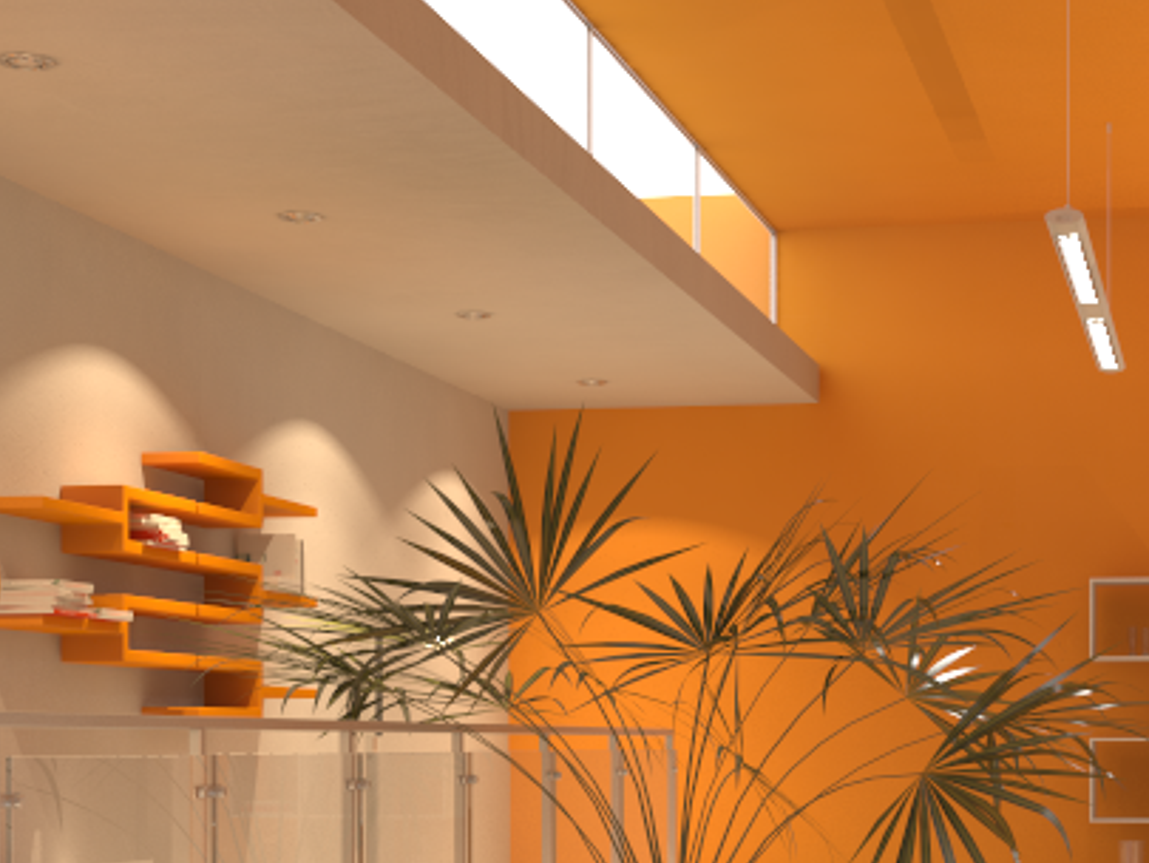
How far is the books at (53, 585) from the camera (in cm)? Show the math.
Edge pixels: (2, 586), (93, 586)
True span ≈ 28.2 cm
Span in pixels = 93 − 2 = 91 px
Focal length ≈ 2520 px
Distance = focal length × true span ÷ span in pixels = 2520 × 28.2 ÷ 91 = 780.9 cm
